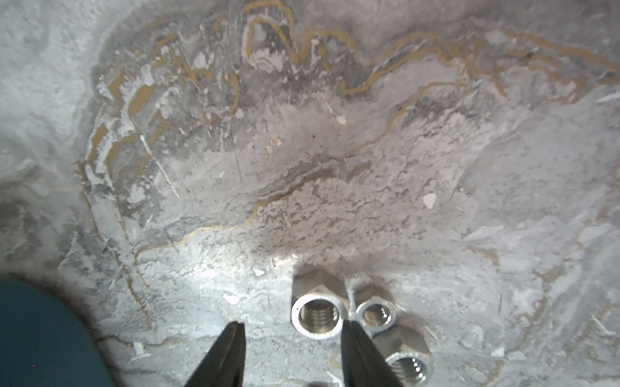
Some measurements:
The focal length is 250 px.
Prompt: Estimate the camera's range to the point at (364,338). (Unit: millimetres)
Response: 82mm

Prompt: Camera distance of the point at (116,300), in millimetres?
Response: 113mm

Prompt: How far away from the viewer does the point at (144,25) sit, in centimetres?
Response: 8.0cm

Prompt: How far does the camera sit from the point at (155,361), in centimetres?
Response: 12.5cm

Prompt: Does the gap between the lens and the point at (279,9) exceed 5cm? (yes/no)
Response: Yes

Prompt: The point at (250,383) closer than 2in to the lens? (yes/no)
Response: No

